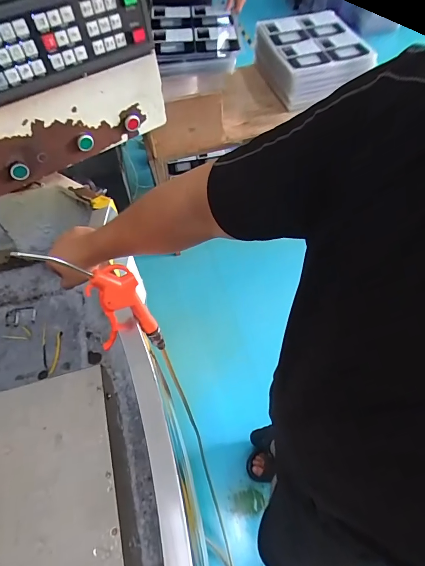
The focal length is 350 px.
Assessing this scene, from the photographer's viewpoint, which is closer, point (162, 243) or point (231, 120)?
point (162, 243)

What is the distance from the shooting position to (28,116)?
56.7cm

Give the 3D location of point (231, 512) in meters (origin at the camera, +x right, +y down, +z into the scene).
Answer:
(0.062, 0.743, 1.149)

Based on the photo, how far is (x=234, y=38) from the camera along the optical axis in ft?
4.04

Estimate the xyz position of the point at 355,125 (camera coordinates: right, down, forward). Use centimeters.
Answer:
(13.7, -15.2, 34.0)

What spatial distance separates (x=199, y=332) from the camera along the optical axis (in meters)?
1.36

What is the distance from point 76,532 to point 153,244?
46.3cm

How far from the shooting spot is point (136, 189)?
1.98 m

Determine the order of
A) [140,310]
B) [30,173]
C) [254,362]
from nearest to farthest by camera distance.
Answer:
[140,310] < [30,173] < [254,362]

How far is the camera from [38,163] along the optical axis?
0.63 metres

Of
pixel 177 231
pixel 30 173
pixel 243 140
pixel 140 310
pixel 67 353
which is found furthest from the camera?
pixel 243 140

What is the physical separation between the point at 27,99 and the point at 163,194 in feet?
1.00

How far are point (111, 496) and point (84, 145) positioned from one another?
61.1cm

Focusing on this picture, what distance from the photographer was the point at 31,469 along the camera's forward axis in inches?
23.71

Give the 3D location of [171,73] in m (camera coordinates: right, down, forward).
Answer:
(-0.137, -0.695, 1.173)

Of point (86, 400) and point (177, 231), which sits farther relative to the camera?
point (86, 400)

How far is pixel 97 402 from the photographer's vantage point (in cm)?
65.6

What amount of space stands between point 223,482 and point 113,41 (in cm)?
127.7

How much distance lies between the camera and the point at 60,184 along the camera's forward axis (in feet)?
2.25

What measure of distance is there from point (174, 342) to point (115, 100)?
880 millimetres

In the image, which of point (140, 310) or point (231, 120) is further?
point (231, 120)

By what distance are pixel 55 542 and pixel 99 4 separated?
32.53 inches

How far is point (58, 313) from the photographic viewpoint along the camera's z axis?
0.92 metres
